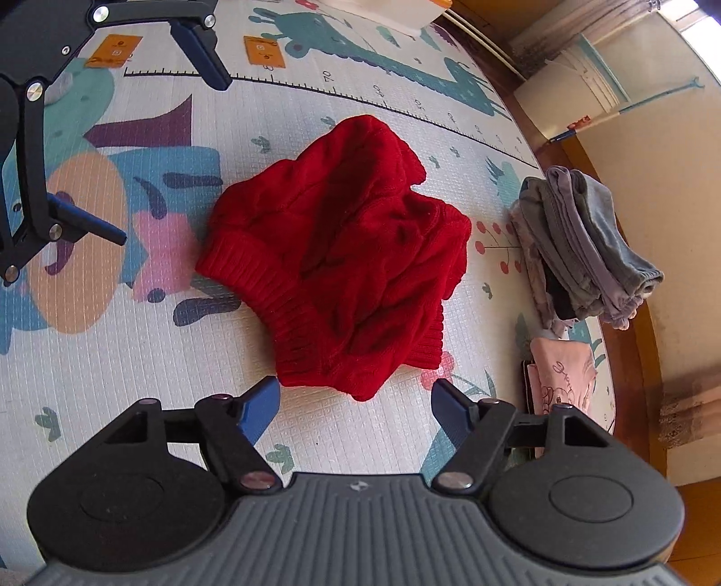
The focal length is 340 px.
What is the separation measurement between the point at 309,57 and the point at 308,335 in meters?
0.451

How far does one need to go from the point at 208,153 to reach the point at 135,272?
145mm

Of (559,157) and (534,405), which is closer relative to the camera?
(534,405)

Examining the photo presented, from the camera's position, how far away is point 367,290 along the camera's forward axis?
0.261 m

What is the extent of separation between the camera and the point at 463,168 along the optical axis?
1.802 ft

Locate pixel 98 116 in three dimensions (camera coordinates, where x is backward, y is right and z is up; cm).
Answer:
(-22.9, -26.9, 19.7)

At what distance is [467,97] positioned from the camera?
71.3 centimetres

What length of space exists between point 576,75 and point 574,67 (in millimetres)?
33

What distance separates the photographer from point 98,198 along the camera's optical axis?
0.721ft

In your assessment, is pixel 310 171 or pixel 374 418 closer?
pixel 310 171

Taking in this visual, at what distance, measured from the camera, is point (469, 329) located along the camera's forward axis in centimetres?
42.0

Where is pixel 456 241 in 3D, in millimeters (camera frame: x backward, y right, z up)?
(-262, 81, 52)

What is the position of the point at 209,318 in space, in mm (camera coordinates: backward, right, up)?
(-253, -118, -11)

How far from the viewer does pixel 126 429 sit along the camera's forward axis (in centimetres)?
6.8

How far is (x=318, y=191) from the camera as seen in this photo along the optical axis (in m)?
0.268

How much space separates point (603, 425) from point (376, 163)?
81.6cm

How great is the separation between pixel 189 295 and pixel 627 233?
1.588 m

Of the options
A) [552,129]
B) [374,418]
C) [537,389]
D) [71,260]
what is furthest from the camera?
[552,129]

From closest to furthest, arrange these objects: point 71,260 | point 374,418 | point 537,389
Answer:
point 71,260
point 374,418
point 537,389

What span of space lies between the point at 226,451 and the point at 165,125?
0.345 metres

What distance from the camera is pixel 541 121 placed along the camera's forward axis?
107.1 cm

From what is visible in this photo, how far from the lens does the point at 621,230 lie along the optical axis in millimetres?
1109

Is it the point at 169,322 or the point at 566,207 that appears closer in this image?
the point at 169,322
